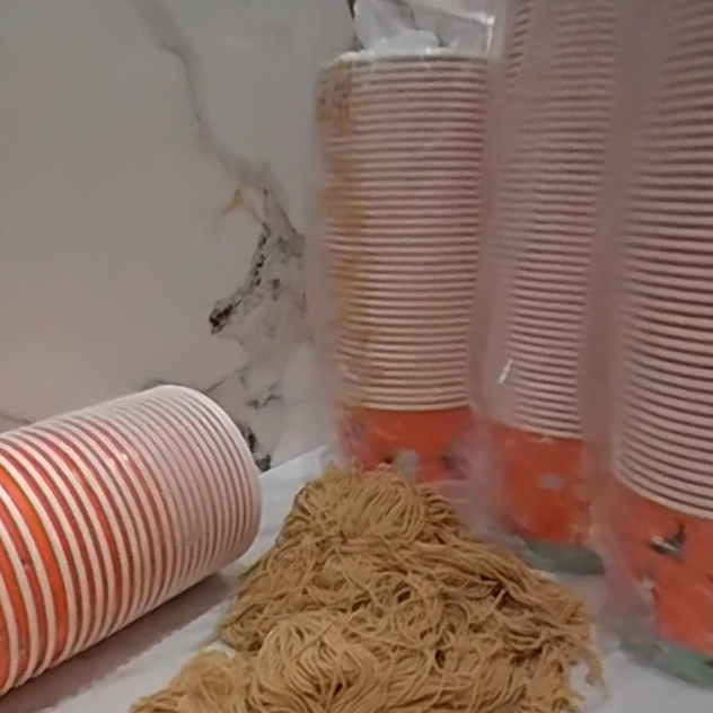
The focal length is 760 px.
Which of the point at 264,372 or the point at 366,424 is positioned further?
the point at 264,372

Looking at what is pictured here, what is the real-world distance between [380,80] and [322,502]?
1.156ft

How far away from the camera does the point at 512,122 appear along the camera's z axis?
0.60m

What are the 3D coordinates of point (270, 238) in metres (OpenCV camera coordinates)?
(-0.095, -0.130, 0.840)

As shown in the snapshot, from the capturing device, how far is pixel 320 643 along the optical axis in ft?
1.49

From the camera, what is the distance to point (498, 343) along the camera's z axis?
2.123 feet

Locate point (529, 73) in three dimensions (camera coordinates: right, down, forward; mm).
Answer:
(129, -211, 569)

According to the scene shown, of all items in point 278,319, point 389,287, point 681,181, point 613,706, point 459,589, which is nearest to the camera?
point 681,181

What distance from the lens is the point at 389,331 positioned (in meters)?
0.69

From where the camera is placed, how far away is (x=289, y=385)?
34.77 inches

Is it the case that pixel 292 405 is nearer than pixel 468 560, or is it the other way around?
pixel 468 560

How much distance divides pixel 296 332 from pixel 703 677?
0.53 metres

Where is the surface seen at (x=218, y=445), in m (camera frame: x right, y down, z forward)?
(-0.110, 0.070, 0.604)

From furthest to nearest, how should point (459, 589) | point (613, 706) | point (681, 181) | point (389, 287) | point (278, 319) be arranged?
point (278, 319) > point (389, 287) > point (459, 589) > point (613, 706) > point (681, 181)

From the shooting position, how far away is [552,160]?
58.9cm

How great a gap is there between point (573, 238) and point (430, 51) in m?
0.20

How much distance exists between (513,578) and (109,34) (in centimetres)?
57.5

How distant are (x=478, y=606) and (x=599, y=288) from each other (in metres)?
0.25

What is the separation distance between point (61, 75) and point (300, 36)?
28.0cm

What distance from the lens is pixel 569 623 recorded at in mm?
578

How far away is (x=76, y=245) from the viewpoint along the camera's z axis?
2.379 ft

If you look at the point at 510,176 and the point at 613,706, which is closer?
the point at 613,706

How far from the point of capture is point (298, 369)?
88.0 centimetres
